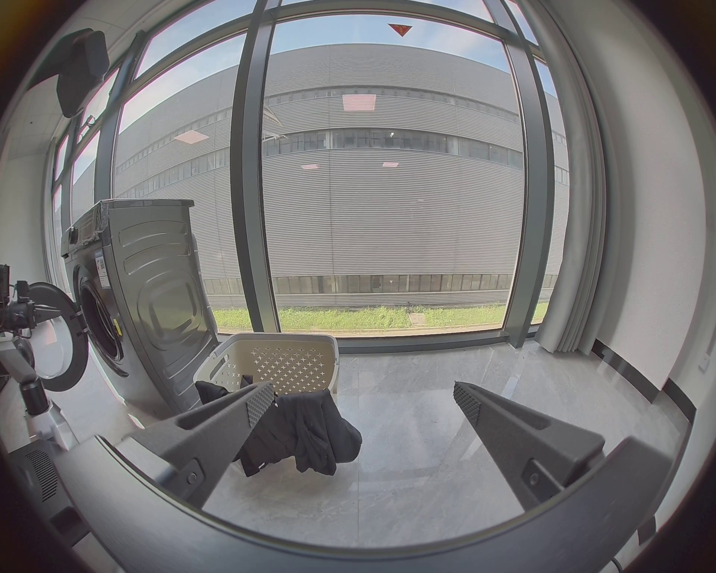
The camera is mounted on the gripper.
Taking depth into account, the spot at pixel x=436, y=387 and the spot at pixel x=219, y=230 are 135.4 cm apart.
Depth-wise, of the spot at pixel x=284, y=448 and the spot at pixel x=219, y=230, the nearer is the spot at pixel x=284, y=448.
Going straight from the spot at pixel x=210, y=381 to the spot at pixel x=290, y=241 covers 71.0 cm.
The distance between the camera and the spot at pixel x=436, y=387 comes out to 79.5 cm.
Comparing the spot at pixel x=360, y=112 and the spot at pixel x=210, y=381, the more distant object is the spot at pixel x=360, y=112.
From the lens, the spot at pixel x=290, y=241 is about 93.9 cm away.
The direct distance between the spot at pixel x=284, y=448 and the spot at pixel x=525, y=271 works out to 137.7 cm.
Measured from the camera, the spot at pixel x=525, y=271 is 92.2 cm away.
